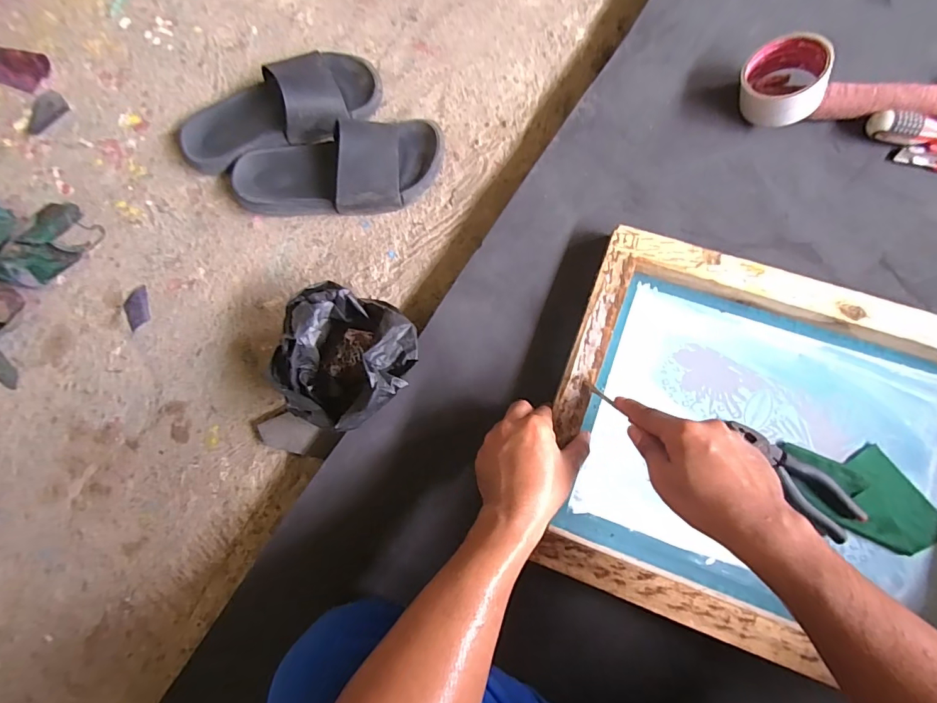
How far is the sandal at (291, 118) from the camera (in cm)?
60.9
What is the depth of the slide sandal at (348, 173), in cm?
59.0
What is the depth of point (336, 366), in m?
0.47
